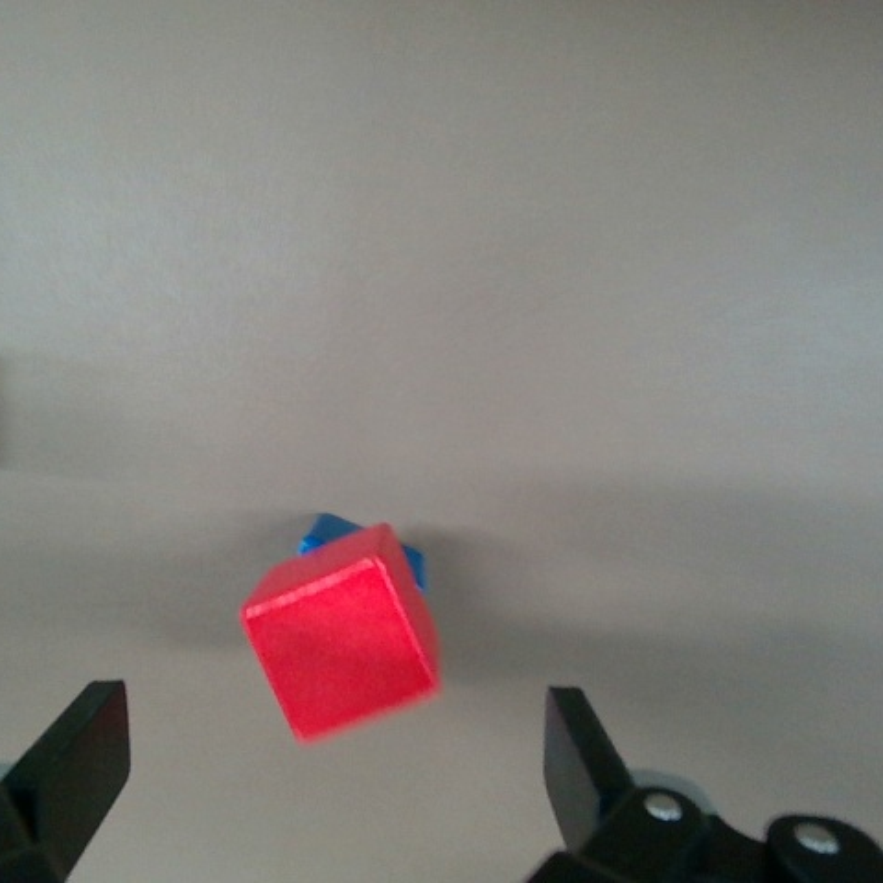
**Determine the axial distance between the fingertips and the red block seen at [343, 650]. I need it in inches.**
2.0 inches

